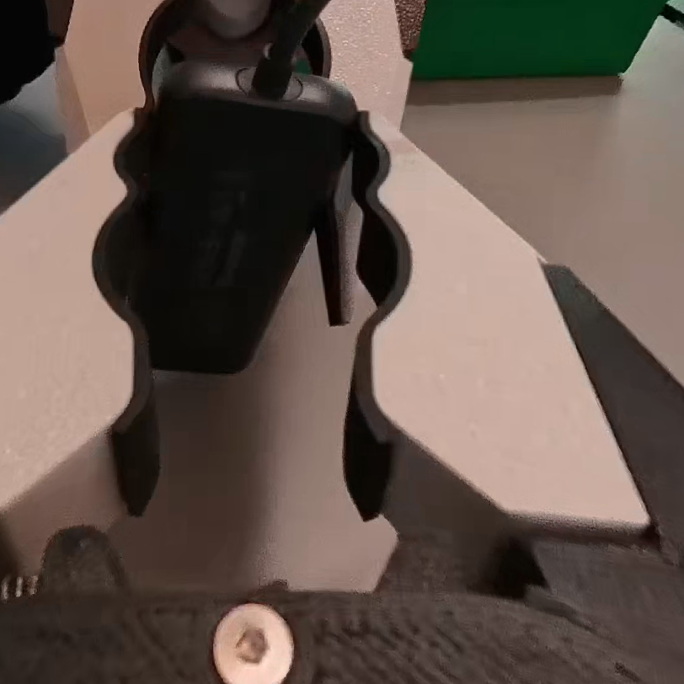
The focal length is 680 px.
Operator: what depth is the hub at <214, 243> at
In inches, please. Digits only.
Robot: 5.6
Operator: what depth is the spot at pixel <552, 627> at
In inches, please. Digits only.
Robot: 2.4
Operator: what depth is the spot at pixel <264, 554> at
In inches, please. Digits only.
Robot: 8.0
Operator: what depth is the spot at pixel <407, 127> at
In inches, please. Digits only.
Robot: 13.8
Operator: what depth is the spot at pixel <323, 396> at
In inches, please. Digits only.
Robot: 9.4
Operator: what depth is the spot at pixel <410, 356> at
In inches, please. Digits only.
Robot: 3.2
